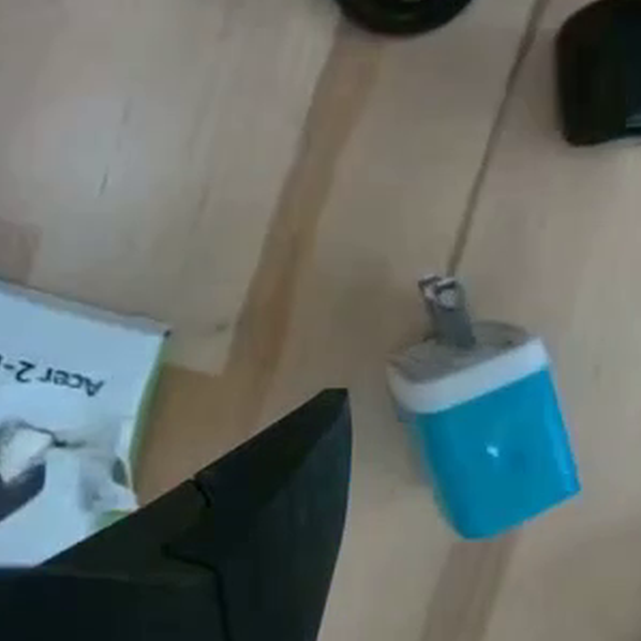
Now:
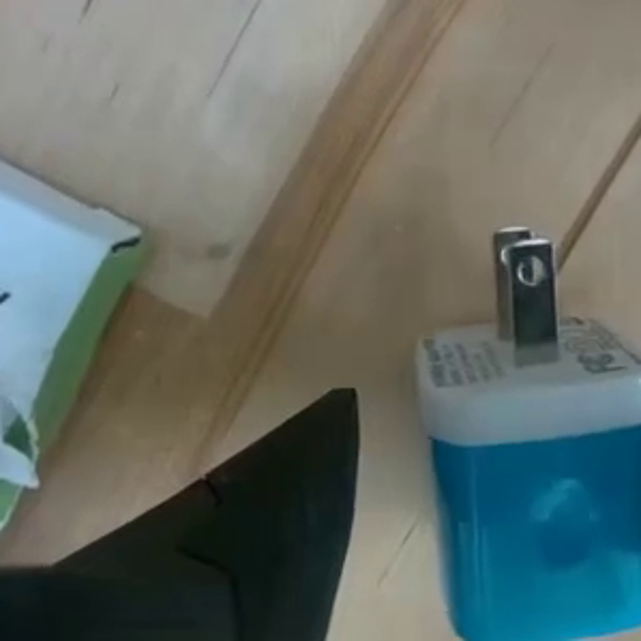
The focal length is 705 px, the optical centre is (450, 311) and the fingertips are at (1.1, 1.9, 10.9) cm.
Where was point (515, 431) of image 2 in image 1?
[461, 396]
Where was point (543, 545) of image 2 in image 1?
[497, 464]
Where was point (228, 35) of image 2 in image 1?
[196, 192]
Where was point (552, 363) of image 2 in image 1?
[474, 351]
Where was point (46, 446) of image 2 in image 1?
[135, 482]
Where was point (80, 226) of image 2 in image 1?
[140, 327]
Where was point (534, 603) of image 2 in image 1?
[501, 500]
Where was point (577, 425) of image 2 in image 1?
[499, 382]
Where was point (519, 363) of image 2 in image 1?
[454, 356]
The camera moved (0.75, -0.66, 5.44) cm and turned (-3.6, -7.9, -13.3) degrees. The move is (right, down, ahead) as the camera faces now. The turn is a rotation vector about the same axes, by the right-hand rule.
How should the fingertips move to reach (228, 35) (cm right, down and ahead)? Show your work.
Match in image 1: (196, 192)
Lens distortion: small
Without the rotation = (196, 192) rotated by (3.6, 7.9, 13.3) degrees = (336, 108)
Parallax in x = 336 - 228 = 108 px
Pixels from centre = 336 - 450 = -114 px
Depth = (focal length · move right - pixels from centre · move ahead) / parallax = (705 · 0.75 - (-114) · 5.44) / 108 = (528.75 - (-620.16)) / 108 = 1148.91 / 108 = 10.6 cm
Right of the camera = (x - centre x) · depth / focal length = (228 - 450) · 10.6 / 705 = -3.3 cm
Down from the camera = (y - centre y) · depth / focal length = (35 - 311) · 10.6 / 705 = -4.1 cm
From the fingertips = (right, down, depth) - fingertips = (-3.3, -4.1, 10.6) - (1.1, 1.9, 10.9) = (-4.4, -6.0, -0.3) cm
Between the fingers? no
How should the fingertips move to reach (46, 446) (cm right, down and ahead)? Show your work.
Match in image 1: (135, 482)
Lens distortion: small
Without the rotation = (135, 482) rotated by (3.6, 7.9, 13.3) degrees = (224, 367)
Parallax in x = 224 - 46 = 178 px
Pixels from centre = 224 - 450 = -226 px
Depth = (focal length · move right - pixels from centre · move ahead) / parallax = (705 · 0.75 - (-226) · 5.44) / 178 = (528.75 - (-1229.44)) / 178 = 1758.19 / 178 = 9.9 cm
Right of the camera = (x - centre x) · depth / focal length = (46 - 450) · 9.9 / 705 = -5.7 cm
Down from the camera = (y - centre y) · depth / focal length = (446 - 311) · 9.9 / 705 = 1.9 cm
From the fingertips = (right, down, depth) - fingertips = (-5.7, 1.9, 9.9) - (1.1, 1.9, 10.9) = (-6.8, 0.0, -1.0) cm
Between the fingers? no
